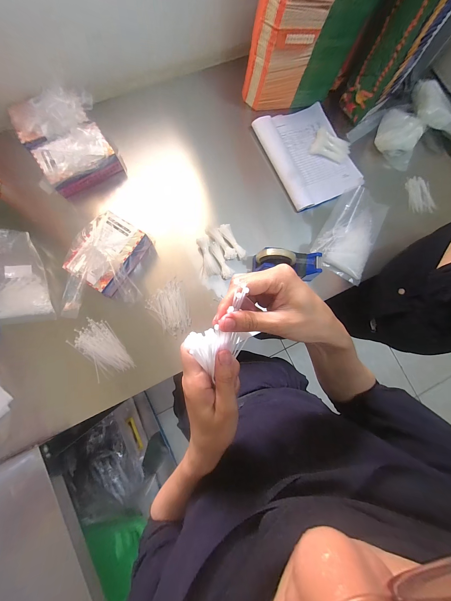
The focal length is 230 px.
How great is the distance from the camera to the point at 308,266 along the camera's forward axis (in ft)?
1.886

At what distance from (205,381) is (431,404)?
2095 mm

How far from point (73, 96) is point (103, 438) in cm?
105.1

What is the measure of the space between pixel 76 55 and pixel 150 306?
69.6cm

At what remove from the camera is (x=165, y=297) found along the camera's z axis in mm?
591

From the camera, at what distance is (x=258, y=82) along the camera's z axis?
63.2 centimetres

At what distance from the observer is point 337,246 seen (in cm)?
62.3

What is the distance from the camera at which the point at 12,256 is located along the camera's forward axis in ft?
1.917

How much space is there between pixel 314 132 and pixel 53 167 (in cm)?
72.7

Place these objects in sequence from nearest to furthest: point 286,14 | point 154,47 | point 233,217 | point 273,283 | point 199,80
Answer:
point 273,283 < point 286,14 < point 154,47 < point 199,80 < point 233,217

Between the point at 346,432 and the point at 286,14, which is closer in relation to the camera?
the point at 346,432

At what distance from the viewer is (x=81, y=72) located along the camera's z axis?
0.638 metres

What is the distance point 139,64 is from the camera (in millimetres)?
711

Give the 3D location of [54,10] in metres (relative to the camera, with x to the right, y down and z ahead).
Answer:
(-0.397, -0.675, 0.535)

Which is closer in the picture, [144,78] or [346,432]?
[346,432]

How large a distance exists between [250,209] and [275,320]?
3.687 ft

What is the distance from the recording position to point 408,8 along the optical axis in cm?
48.6

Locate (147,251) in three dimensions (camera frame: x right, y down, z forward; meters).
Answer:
(-0.214, -0.135, 0.633)

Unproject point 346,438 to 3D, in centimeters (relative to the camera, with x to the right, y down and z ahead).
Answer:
(12.6, 14.4, 23.8)

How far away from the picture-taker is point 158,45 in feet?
2.293

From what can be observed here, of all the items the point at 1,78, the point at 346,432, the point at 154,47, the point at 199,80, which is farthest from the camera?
the point at 199,80

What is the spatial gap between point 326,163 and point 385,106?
0.260 m

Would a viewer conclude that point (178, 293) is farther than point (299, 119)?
No
